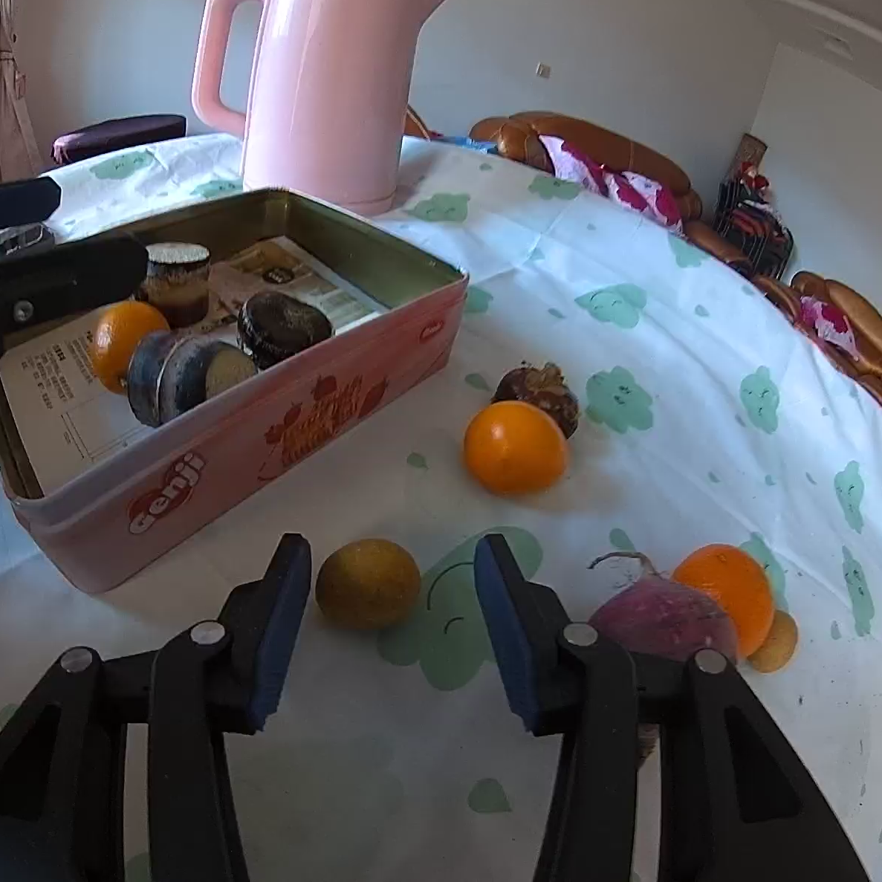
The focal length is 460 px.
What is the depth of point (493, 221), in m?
0.36
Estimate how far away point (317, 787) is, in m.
0.09
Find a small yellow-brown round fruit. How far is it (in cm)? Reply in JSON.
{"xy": [369, 582], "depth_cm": 11.5}
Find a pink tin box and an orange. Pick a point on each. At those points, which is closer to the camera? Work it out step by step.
Pink tin box: at (105, 524), depth ≈ 10.2 cm
Orange: at (514, 447), depth ≈ 15.5 cm
Depths: 10.2 < 15.5
Closer: pink tin box
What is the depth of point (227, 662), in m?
0.07
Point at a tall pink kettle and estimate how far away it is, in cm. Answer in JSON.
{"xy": [319, 128], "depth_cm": 28.9}
